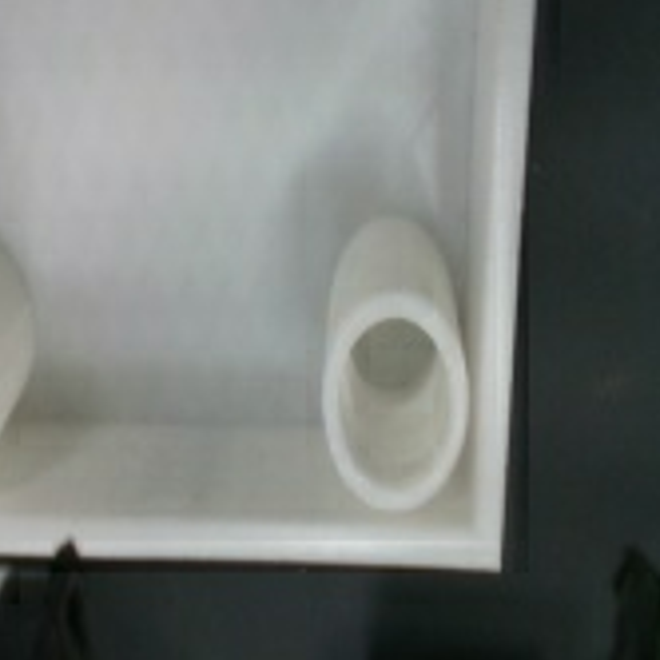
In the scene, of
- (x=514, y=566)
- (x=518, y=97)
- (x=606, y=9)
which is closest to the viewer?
(x=518, y=97)

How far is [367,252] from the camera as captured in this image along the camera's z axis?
0.155m

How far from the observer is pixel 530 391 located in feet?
0.579

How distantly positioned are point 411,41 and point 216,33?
47 mm

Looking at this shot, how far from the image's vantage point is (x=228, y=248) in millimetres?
167

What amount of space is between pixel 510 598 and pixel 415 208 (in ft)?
0.261

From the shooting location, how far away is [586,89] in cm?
15.3

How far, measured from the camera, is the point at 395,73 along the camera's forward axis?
0.152m

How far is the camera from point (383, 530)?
0.513 ft

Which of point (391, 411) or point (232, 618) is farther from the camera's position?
point (232, 618)

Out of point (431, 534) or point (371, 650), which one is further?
point (371, 650)

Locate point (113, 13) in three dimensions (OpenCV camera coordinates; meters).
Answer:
(-0.053, -0.044, 0.152)

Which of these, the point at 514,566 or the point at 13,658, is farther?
the point at 514,566

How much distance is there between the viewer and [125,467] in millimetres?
174

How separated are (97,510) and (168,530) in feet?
0.070

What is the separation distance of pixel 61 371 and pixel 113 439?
0.018 metres

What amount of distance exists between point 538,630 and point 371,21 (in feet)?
0.389

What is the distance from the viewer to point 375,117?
0.509 ft

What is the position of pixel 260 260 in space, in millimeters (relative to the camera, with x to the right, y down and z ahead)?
(-19, -10, 167)

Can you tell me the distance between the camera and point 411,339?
16.7 cm

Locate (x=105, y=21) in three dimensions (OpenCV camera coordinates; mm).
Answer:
(-55, -43, 152)

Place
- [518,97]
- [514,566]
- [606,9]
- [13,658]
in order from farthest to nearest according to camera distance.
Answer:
[514,566]
[606,9]
[518,97]
[13,658]

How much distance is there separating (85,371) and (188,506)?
1.65 inches
